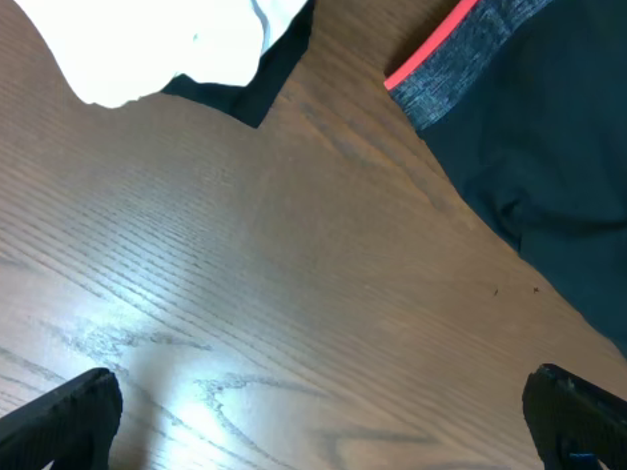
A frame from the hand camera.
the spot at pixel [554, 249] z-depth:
356 mm.
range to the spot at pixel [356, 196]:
340 mm.
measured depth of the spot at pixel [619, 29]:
336 mm.
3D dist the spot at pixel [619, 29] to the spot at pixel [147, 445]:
507 mm.
